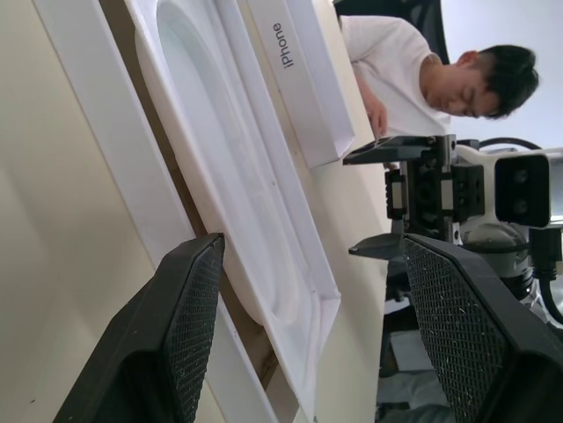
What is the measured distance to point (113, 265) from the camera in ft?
0.335

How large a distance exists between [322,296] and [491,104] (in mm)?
964

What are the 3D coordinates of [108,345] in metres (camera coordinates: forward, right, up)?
(0.060, -0.030, -0.023)

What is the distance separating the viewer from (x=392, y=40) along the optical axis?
0.946m

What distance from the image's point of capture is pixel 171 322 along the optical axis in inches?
2.45

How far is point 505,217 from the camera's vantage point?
20.8cm

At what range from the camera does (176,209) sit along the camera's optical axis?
104 millimetres

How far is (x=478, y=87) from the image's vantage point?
93.7cm

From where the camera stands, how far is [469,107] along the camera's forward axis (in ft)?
3.099

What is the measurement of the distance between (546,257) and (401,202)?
92 millimetres

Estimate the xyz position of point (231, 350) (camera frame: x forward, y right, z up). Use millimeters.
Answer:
(109, -16, -43)

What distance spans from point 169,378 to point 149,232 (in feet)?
0.188

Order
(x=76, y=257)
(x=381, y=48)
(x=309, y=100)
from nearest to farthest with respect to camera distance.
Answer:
(x=76, y=257) < (x=309, y=100) < (x=381, y=48)

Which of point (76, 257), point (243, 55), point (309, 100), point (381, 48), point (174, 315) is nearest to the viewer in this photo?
point (174, 315)

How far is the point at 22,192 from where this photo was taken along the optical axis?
8.6 cm

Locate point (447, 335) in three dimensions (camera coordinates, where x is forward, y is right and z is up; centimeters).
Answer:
(7.6, 3.7, -2.7)

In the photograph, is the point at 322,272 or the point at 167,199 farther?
the point at 322,272

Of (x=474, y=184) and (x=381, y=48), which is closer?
(x=474, y=184)

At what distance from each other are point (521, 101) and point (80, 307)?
3.820 ft

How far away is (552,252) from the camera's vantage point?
0.646 feet

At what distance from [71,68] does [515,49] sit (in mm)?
1158

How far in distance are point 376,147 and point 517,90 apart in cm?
96.6
